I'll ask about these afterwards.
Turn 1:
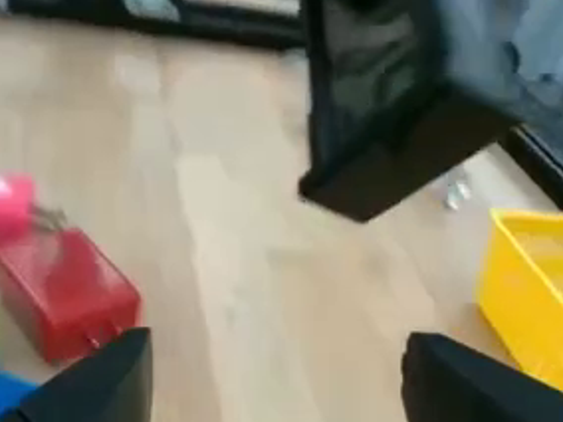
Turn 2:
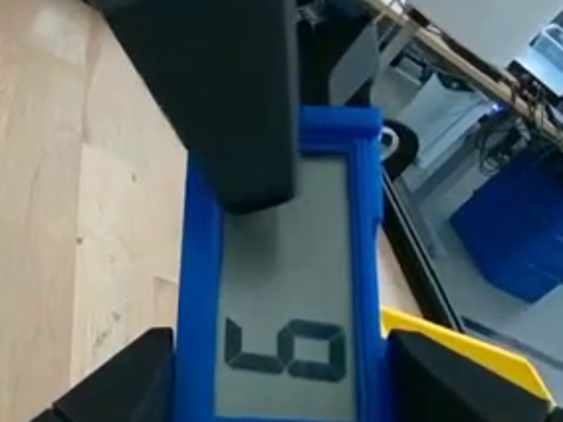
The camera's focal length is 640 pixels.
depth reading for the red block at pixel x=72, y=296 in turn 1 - 27.2 centimetres
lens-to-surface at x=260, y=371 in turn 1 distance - 30.2 centimetres
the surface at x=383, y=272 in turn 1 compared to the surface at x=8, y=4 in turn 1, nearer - the surface at x=383, y=272 in turn 1
